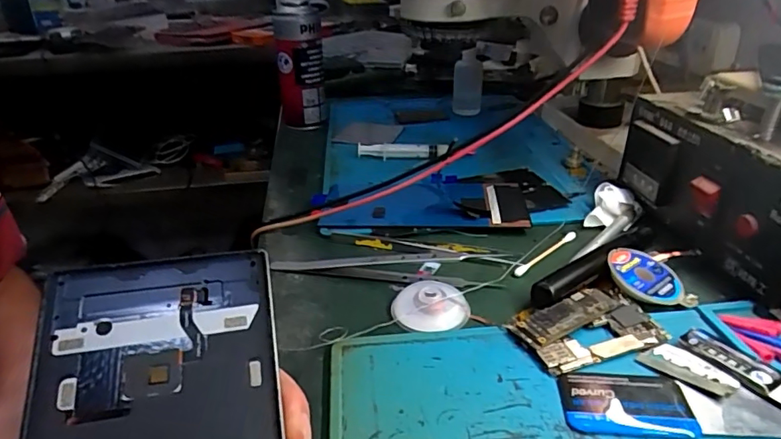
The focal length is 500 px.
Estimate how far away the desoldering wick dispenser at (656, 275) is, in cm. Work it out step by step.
Edges: (608, 254), (697, 303)
True size ≈ 6.1 cm
Apparent size = √((697 - 608)² + (303 - 254)²) = 102 px
Depth = focal length · true size / apparent size = 500 · 6.1 / 102 = 29.9 cm
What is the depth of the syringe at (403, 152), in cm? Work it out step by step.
Edges: (357, 151), (447, 151)
True size ≈ 9.0 cm
Apparent size = 447 - 357 = 90 px
Depth = focal length · true size / apparent size = 500 · 9.0 / 90 = 50.0 cm
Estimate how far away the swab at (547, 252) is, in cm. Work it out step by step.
Edges: (513, 276), (575, 232)
True size ≈ 5.3 cm
Apparent size = √((575 - 513)² + (276 - 232)²) = 76 px
Depth = focal length · true size / apparent size = 500 · 5.3 / 76 = 34.9 cm
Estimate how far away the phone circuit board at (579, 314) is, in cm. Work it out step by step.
Edges: (504, 325), (669, 338)
True size ≈ 8.9 cm
Apparent size = √((669 - 504)² + (338 - 325)²) = 166 px
Depth = focal length · true size / apparent size = 500 · 8.9 / 166 = 26.8 cm
